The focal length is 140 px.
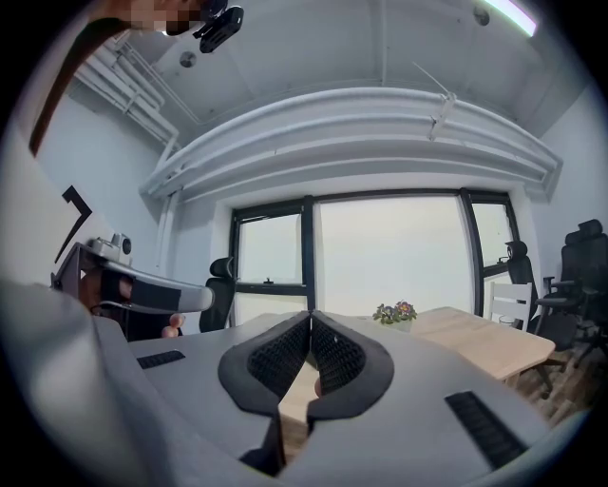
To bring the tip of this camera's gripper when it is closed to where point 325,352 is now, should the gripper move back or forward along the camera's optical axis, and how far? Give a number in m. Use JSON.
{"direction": "back", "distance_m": 0.022}

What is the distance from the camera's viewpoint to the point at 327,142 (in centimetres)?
96.2

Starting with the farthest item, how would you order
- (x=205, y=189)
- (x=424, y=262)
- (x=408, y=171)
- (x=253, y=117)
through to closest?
(x=205, y=189) → (x=424, y=262) → (x=408, y=171) → (x=253, y=117)

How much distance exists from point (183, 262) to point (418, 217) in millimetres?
2538

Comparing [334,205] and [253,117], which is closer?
[253,117]

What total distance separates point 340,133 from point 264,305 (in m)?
1.629

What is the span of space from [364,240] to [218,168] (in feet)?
4.823

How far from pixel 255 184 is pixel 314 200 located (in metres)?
0.597

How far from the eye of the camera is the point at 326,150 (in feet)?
3.545

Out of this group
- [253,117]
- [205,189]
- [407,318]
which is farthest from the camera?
[205,189]

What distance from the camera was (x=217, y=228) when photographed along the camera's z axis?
1317 millimetres

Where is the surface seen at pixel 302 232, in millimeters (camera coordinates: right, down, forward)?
(-82, -93, 1307)

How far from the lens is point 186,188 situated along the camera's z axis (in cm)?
138.1

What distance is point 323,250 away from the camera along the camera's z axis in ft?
4.403

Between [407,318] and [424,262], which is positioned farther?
[424,262]

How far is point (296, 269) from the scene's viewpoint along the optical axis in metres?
1.357

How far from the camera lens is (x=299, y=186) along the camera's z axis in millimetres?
1199

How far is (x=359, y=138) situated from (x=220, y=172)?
130.0cm

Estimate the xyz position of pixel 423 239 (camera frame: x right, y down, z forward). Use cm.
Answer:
(104.7, -3.3, 114.6)

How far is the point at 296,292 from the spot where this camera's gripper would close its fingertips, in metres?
1.228

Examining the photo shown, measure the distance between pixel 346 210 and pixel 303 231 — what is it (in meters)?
0.465

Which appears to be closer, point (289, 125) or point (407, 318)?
point (407, 318)

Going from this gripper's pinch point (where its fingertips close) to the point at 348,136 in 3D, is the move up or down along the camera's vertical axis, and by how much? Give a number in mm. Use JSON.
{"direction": "up", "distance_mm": 816}

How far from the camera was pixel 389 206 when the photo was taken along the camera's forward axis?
49.86 inches

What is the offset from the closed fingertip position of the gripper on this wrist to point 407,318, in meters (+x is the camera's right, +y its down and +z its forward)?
(0.450, 0.298, 0.442)

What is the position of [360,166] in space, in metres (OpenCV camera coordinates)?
(0.395, -0.612, 1.046)

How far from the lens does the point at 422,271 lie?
1104mm
